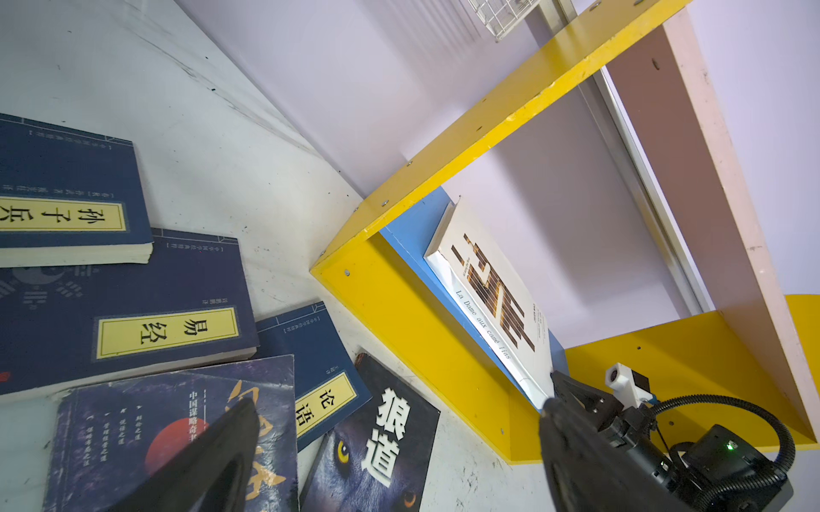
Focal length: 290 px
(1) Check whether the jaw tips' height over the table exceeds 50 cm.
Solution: nope
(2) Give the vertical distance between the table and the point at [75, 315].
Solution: 1.5 cm
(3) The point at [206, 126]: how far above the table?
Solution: 0.0 cm
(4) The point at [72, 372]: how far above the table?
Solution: 1.9 cm
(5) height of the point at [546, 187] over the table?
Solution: 27.0 cm
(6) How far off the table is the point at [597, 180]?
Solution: 33.9 cm
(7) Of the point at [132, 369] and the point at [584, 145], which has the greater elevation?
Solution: the point at [584, 145]
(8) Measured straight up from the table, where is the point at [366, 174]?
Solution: 2.0 cm
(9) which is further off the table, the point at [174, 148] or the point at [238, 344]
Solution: the point at [238, 344]
